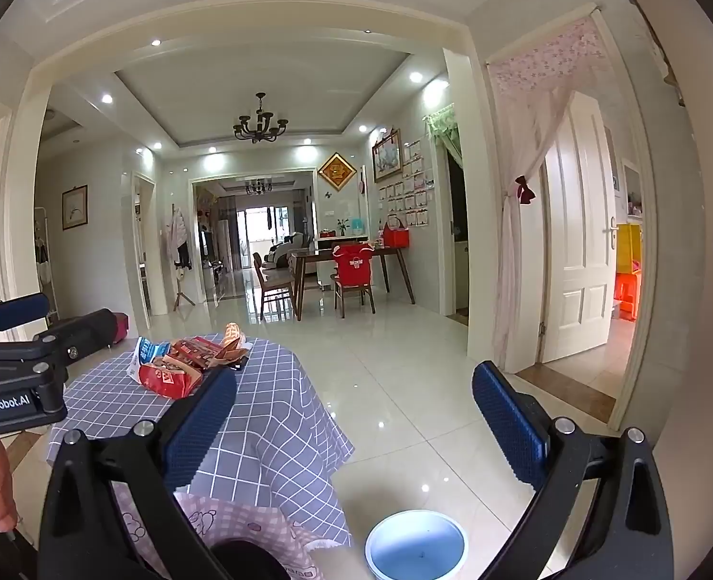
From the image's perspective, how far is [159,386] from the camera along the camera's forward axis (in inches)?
15.68

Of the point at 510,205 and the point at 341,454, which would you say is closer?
the point at 341,454

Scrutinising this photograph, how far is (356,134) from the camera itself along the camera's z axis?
412.4 cm

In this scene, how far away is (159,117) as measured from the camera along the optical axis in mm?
2456

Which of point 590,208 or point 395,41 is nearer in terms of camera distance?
point 590,208

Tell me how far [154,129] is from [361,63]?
2.532 meters

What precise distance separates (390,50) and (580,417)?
306.6cm

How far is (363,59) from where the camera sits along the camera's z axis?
2.137 m

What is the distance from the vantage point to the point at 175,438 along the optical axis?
0.072 m

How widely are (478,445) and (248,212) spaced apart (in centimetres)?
497.1

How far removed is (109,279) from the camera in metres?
2.438

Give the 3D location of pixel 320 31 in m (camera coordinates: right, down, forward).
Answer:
(-0.264, -1.897, 1.526)

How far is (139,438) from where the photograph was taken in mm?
64

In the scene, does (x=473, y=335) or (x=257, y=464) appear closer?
(x=257, y=464)

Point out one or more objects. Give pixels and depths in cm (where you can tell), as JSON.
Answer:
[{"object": "pale blue bin", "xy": [418, 552]}, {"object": "white door", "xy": [582, 236], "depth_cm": 153.8}, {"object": "table", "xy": [277, 418], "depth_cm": 39.2}, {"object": "pink checked cloth", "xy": [239, 528]}, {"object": "red packet", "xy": [169, 377], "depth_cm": 40.3}]

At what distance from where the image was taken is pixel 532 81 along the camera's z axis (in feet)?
3.457

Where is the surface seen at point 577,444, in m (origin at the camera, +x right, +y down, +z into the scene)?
(0.068, 0.048, 0.062)

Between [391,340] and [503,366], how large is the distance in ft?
3.270
